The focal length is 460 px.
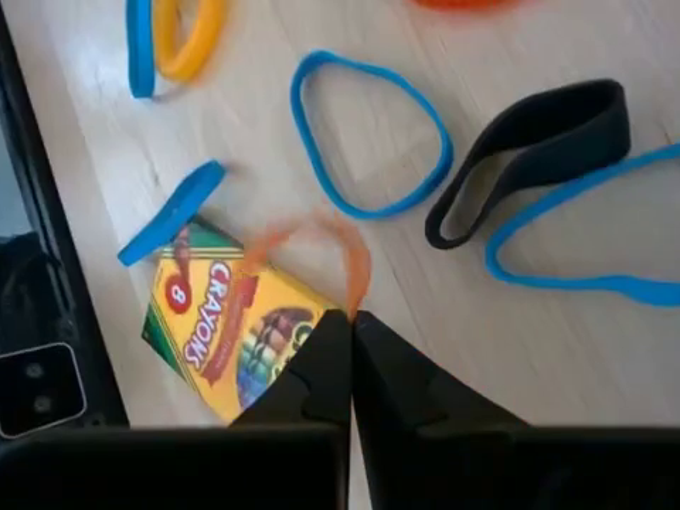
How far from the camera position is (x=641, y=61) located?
0.119 m

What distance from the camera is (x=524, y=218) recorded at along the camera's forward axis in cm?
13.3

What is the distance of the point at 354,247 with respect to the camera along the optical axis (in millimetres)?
166

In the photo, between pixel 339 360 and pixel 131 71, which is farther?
pixel 131 71

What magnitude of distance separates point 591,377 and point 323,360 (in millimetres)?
90

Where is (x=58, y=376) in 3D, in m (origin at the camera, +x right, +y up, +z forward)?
(-0.153, -0.066, 0.239)

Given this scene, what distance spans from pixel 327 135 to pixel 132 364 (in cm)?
16.9

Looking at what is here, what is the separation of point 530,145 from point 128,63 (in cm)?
19.1

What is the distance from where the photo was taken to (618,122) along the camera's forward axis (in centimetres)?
11.2

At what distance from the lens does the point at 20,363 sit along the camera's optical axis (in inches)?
9.01

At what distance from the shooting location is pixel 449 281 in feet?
0.488

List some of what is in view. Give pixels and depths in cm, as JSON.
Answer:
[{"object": "crayon box", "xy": [230, 325], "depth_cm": 18.6}]

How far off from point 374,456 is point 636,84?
111 mm

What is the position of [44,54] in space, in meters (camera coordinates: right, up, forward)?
(-0.184, 0.125, 0.272)

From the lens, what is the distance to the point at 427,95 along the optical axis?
5.82 inches

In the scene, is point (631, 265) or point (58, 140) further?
point (58, 140)

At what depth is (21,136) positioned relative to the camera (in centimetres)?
28.7

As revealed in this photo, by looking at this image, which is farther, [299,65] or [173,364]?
[173,364]
